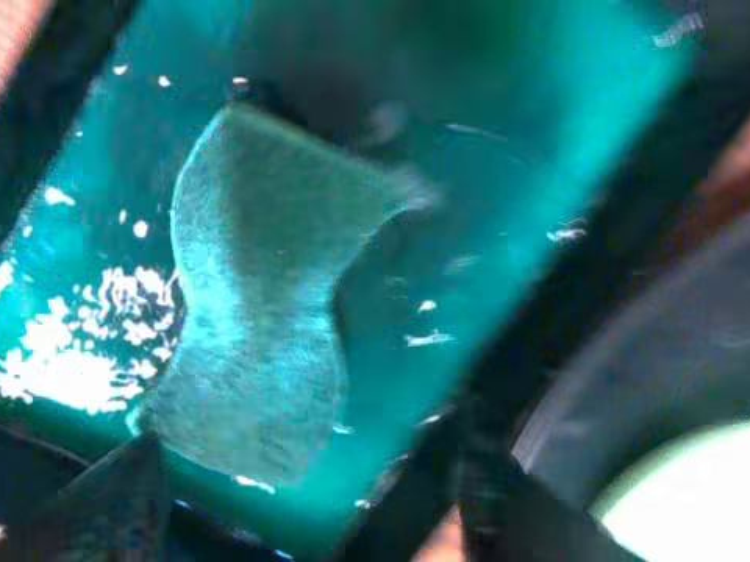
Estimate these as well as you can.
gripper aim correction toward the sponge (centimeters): 0.8 to the left, then 2.2 up
